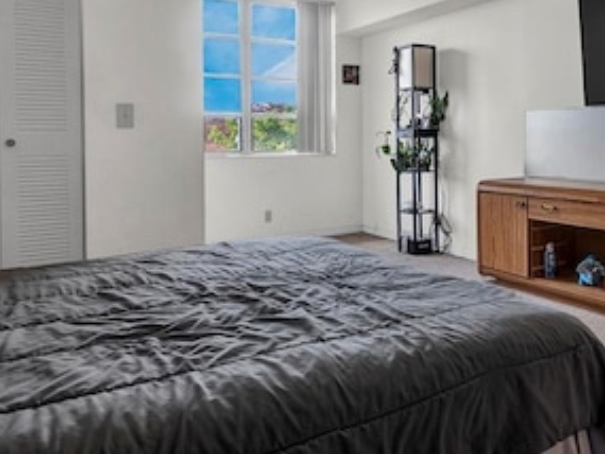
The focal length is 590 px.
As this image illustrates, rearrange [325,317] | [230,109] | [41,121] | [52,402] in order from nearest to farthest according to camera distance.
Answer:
1. [52,402]
2. [325,317]
3. [41,121]
4. [230,109]

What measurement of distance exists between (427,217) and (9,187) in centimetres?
350

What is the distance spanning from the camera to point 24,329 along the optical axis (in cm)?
159

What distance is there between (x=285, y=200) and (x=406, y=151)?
1.38m

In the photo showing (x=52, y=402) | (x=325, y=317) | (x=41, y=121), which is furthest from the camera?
(x=41, y=121)

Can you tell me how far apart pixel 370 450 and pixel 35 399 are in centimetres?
61

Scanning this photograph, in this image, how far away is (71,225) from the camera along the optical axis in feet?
11.6

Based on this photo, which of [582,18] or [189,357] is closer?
[189,357]

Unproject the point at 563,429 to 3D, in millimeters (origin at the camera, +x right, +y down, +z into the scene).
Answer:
(632, 480, 1442)

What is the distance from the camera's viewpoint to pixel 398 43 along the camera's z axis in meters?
5.72

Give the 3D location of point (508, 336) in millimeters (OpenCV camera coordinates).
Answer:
(499, 258, 1426)

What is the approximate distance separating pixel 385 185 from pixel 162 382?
508cm

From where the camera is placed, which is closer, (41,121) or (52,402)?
(52,402)

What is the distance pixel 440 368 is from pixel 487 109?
152 inches

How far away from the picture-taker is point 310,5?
6.01m

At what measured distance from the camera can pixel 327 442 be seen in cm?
116

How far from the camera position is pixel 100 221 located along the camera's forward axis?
3.56m

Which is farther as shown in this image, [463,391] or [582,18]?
[582,18]

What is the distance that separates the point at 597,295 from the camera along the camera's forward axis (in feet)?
11.5

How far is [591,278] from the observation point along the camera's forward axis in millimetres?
3661

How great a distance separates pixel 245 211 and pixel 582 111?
325 cm

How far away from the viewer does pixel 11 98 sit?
10.8 ft

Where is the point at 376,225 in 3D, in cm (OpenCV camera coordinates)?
(81, -3, 631)
